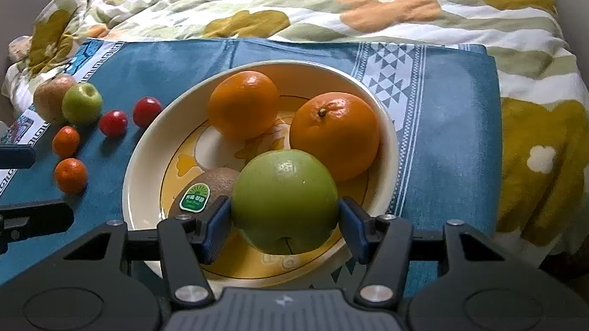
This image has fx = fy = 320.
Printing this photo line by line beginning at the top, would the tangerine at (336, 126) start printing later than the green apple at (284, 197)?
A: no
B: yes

A

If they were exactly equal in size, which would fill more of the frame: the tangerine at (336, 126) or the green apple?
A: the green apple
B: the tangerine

A

